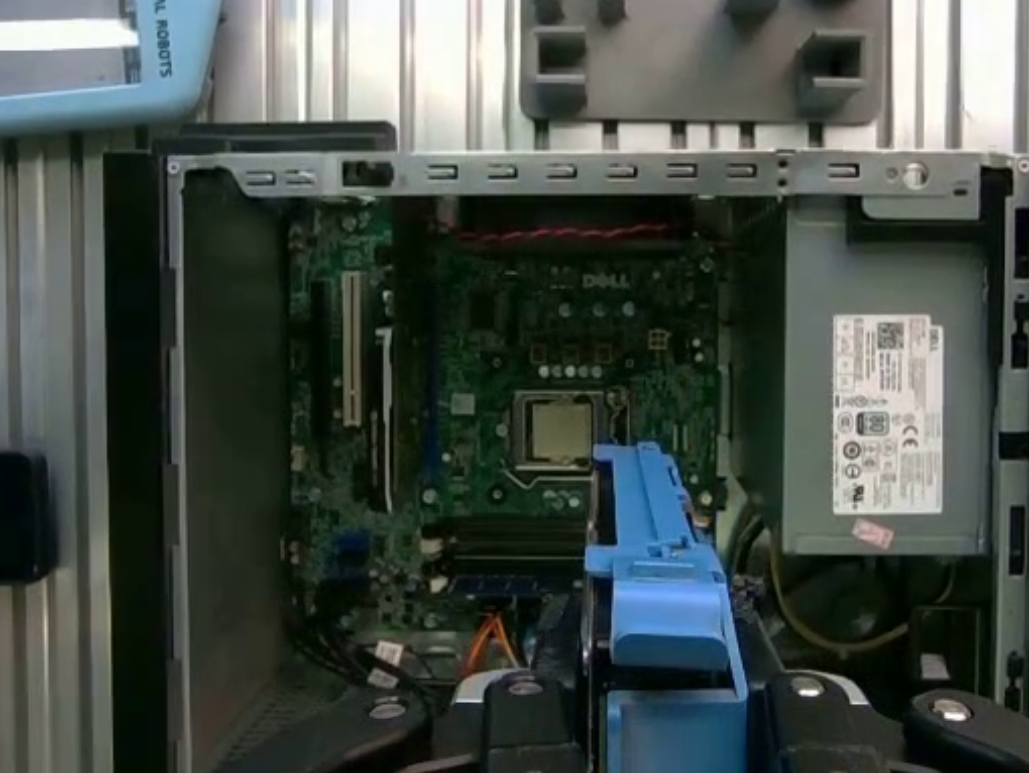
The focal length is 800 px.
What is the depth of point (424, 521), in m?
0.453
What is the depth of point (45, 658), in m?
0.479
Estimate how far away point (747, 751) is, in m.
0.118
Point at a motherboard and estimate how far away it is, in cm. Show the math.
Position in the image: (465, 360)
Opposite edges: (292, 418), (720, 420)
Size in pixels = √((720 − 292)² + (420 − 418)²) = 428 px
True size ≈ 24.3 cm
Distance from the camera = focal length × true size ÷ size in pixels = 800 × 24.3 ÷ 428 = 45.4 cm
